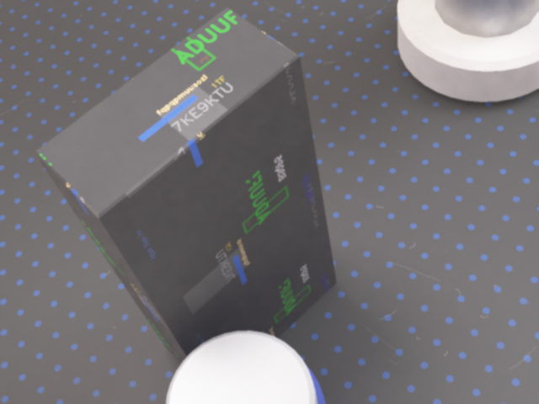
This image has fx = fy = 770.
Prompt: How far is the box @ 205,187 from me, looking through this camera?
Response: about 27.4cm

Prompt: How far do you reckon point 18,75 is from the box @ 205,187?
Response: about 31.5cm

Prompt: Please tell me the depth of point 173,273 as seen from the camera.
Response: about 29.3cm

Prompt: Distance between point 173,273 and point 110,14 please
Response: about 32.0cm

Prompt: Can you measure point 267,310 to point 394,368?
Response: about 7.2cm

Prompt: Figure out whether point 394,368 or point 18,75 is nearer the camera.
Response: point 394,368

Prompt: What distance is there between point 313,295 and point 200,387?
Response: about 12.1cm

